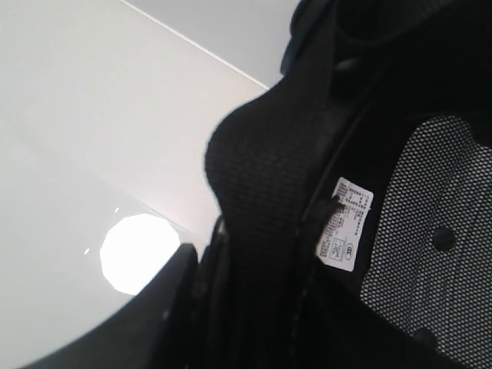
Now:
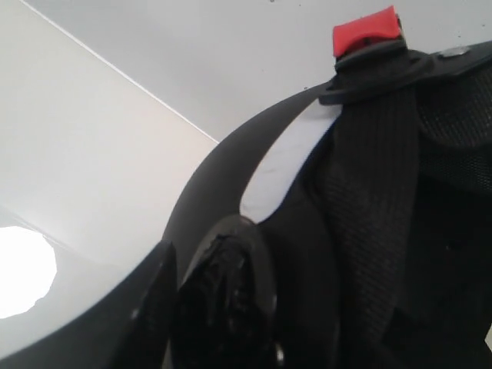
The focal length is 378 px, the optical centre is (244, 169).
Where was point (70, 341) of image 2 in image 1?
on the gripper
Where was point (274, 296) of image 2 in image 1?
moved
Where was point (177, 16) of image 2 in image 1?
out of view
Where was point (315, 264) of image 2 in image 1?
on the gripper
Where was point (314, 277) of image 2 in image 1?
on the gripper
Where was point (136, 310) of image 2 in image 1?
on the gripper
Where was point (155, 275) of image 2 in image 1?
on the gripper
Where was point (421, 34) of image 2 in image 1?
out of view
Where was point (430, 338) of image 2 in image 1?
on the gripper
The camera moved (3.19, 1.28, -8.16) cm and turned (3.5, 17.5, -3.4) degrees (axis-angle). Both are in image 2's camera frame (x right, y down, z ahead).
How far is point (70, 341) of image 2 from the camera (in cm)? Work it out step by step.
In image 1: it moves with the camera, so can't triangulate
Depth ≈ 6.7 cm
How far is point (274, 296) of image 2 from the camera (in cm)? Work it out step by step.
In image 1: it moved, so can't triangulate
Depth ≈ 8.5 cm
